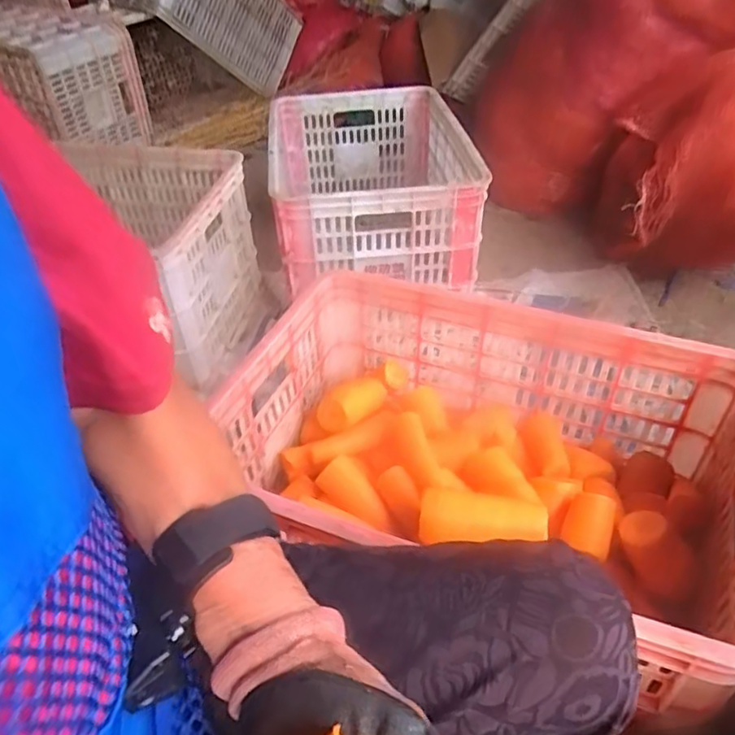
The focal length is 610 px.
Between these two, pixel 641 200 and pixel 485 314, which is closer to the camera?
pixel 485 314

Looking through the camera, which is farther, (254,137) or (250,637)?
(254,137)

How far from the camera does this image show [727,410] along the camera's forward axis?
2.200ft

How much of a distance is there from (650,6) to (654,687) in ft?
3.855

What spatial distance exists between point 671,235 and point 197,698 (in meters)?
1.114

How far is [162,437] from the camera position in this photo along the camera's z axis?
0.310 meters

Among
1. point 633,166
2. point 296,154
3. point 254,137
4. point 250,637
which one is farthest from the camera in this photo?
point 254,137

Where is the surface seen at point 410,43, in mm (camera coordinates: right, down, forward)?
(129, -958, 1789)

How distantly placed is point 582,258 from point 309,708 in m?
1.241

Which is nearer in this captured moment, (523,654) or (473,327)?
(523,654)

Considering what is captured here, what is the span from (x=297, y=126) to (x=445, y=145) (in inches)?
13.40

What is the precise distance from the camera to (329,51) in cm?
202.3

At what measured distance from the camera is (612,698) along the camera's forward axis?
0.284m

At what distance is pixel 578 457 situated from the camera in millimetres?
750

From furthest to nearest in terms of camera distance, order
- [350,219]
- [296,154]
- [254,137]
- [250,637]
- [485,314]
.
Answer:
[254,137], [296,154], [350,219], [485,314], [250,637]

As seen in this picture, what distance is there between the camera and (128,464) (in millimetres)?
305

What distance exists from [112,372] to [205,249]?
2.569 feet

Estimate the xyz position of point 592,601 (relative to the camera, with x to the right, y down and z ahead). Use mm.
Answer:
(108, 112, 291)

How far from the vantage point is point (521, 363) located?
756 mm

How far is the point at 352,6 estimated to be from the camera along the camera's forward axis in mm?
2043

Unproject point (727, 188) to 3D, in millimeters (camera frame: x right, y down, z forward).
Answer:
(614, -306, 1033)

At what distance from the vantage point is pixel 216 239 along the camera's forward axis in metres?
1.064

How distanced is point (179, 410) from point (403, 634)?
0.164 m
